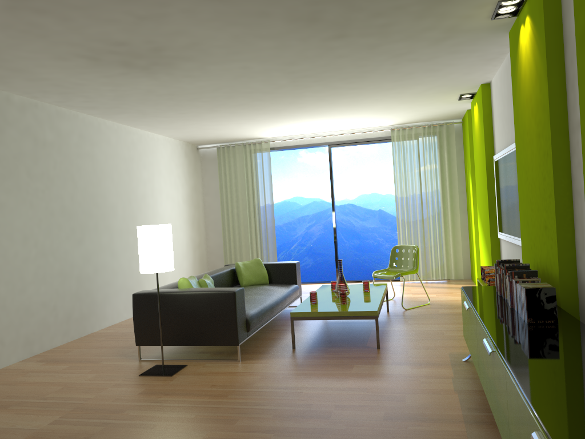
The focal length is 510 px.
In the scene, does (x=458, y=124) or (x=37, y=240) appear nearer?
(x=37, y=240)

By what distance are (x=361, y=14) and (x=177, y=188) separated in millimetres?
5507

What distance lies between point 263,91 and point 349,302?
247cm

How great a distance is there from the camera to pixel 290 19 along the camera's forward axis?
3582mm

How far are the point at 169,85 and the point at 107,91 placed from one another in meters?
0.67

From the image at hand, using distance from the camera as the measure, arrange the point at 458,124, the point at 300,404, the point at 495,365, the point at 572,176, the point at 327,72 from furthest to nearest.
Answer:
the point at 458,124 > the point at 327,72 > the point at 300,404 > the point at 572,176 > the point at 495,365

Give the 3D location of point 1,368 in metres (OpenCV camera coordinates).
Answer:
(-2.70, 1.39, 4.70)

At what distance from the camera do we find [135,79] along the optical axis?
4.84 meters

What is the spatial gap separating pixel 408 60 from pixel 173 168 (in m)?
4.75

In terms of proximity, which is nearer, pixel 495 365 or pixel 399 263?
pixel 495 365

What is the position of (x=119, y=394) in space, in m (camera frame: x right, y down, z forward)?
(-1.29, 1.30, 3.77)

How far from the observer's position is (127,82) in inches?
193

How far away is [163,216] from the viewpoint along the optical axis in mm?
7902

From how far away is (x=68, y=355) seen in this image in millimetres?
5047

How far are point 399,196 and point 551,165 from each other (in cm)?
534

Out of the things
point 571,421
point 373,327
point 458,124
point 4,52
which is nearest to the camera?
point 571,421

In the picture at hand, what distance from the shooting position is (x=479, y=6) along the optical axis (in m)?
3.57

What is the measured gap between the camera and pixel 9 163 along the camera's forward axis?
495cm

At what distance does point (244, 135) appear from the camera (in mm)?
8502

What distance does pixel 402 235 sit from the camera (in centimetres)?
847

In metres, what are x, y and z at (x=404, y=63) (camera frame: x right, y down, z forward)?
(1.08, -1.50, 4.86)

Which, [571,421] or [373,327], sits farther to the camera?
[373,327]

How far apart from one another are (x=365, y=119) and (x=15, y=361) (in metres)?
5.58
